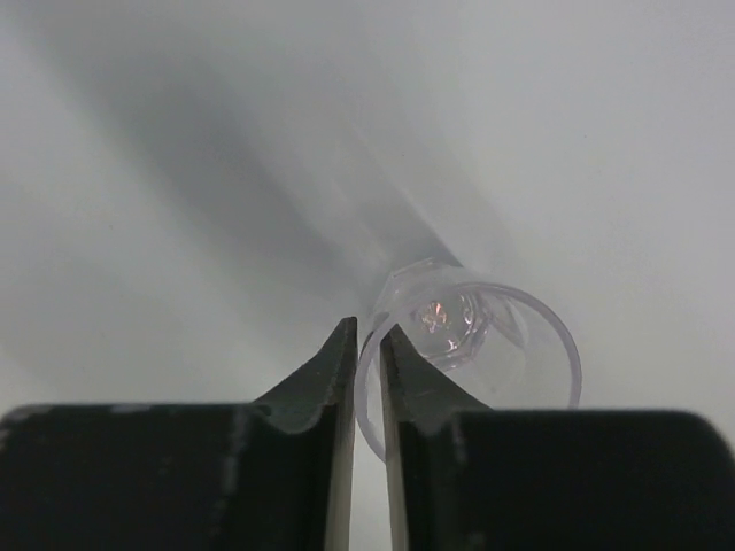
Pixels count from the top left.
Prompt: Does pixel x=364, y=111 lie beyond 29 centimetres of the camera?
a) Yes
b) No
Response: b

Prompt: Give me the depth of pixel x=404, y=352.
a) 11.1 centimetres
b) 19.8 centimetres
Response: a

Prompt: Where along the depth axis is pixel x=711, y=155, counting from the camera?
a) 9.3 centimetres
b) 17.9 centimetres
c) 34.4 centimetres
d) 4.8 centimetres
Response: b

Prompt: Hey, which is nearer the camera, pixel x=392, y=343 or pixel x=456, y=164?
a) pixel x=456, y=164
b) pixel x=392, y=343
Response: b

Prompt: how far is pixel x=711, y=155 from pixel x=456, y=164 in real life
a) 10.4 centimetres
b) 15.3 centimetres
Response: a

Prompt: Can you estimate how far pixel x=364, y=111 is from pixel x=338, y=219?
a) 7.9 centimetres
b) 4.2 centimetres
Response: b

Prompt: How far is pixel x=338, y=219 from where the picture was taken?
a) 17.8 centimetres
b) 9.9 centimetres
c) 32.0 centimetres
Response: a

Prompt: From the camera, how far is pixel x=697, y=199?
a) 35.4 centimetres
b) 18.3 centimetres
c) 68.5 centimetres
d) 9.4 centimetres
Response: b

